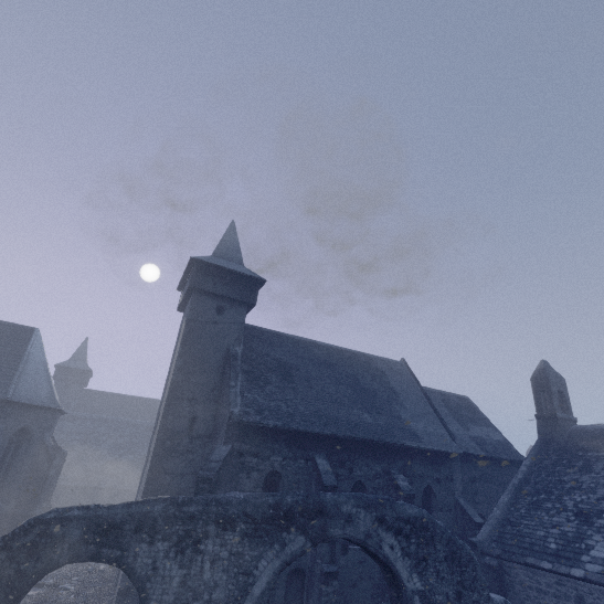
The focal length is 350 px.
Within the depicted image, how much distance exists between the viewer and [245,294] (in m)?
20.2

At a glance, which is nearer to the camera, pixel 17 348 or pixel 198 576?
pixel 198 576

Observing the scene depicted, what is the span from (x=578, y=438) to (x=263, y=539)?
1812 cm

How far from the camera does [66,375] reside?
46747 millimetres

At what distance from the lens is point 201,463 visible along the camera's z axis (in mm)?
16044

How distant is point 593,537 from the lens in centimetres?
1340

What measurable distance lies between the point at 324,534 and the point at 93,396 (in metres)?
47.5

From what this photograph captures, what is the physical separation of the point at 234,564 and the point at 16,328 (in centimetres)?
2088

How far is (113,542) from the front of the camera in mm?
8973

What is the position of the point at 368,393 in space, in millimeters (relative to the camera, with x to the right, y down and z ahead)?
(3933, 5525, 20614)

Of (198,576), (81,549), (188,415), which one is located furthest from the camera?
(188,415)

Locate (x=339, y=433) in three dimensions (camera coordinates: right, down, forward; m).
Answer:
(1.78, 6.26, 16.38)

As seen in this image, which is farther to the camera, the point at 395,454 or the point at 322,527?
the point at 395,454

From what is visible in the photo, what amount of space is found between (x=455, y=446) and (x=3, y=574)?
63.7ft

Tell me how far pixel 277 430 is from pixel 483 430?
15.5 m

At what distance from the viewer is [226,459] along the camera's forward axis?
549 inches

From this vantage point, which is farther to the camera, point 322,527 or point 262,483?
point 262,483

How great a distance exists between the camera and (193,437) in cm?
1631

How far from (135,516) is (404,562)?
28.1 ft

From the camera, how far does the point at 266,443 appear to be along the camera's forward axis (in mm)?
15269

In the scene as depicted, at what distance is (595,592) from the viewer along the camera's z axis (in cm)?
1204

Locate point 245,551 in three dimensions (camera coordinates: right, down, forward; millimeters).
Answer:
(-1593, 7177, 9957)

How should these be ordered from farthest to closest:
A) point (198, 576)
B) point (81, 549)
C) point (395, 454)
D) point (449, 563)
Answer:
point (395, 454) → point (449, 563) → point (198, 576) → point (81, 549)
